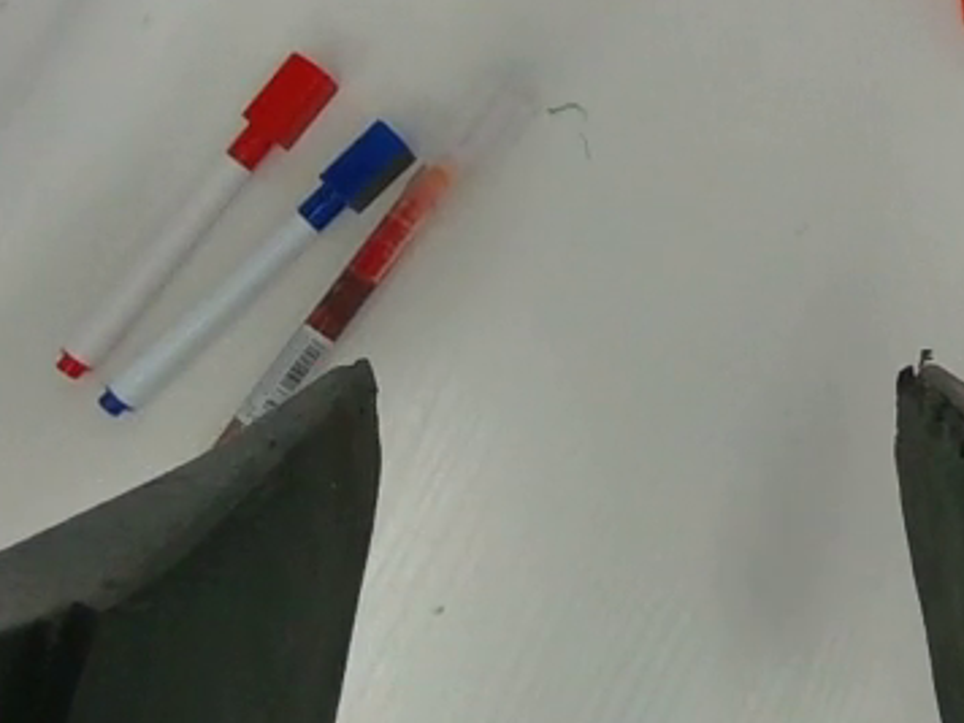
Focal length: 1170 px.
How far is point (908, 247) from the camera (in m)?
0.313
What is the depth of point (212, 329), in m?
0.307
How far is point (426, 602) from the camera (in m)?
0.295
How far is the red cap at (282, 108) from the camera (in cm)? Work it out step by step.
Actual size ≈ 3.3 cm
Opposite edges: (240, 160), (318, 67)
Apparent size = √((318 − 240)² + (160 − 67)²) = 121 px
Distance from the camera = focal length × actual size / apparent size = 1170 × 3.3 / 121 = 31.9 cm
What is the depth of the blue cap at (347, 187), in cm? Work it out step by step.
Actual size ≈ 3.3 cm
Opposite edges: (311, 224), (399, 136)
Apparent size = √((399 − 311)² + (224 − 136)²) = 124 px
Distance from the camera = focal length × actual size / apparent size = 1170 × 3.3 / 124 = 31.1 cm
